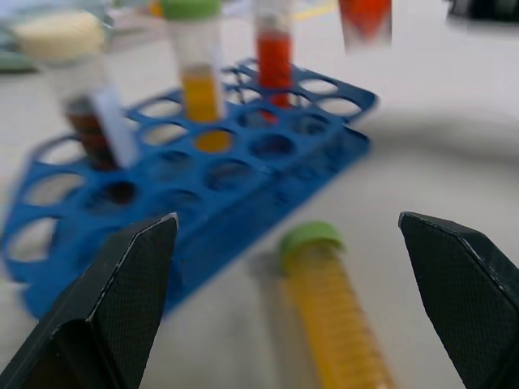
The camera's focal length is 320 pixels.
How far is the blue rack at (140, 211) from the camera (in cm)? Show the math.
Real span ≈ 20.2 cm
Endpoints: (8, 268), (345, 125)
Span in pixels = √((345 − 8)² + (268 − 125)²) = 366 px
Distance = focal length × real span / span in pixels = 320 × 20.2 / 366 = 17.7 cm
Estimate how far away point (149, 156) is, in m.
0.199
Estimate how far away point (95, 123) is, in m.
0.168
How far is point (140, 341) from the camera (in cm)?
7.1
